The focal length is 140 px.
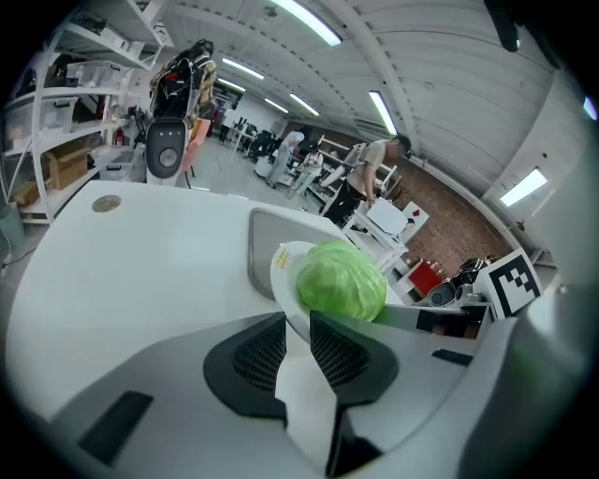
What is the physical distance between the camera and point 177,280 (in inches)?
5.49

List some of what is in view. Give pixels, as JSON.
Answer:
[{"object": "dish", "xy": [281, 267]}, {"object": "cabbage", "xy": [341, 281]}]

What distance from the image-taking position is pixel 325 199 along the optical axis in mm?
4198

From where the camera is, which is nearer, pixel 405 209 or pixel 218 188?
pixel 218 188

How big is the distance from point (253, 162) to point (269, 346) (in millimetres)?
4959

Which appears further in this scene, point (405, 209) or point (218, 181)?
point (405, 209)

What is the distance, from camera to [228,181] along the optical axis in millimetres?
2220

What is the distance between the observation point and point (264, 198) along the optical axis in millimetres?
2416

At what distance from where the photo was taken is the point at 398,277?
292.0 cm

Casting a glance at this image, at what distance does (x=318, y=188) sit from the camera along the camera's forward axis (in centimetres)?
451.8

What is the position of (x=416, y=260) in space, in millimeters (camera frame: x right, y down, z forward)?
(2788, 480, 2789)

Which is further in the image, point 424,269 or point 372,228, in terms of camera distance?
point 424,269

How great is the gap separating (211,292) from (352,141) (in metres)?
5.194

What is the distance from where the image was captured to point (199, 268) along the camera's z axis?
6.61 inches

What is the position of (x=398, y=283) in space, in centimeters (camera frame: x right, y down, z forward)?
(219.0, 96.0, 267.3)

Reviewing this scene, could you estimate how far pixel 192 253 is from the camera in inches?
6.99

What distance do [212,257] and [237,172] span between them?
3197 mm

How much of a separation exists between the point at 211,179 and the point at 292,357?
259.2 centimetres
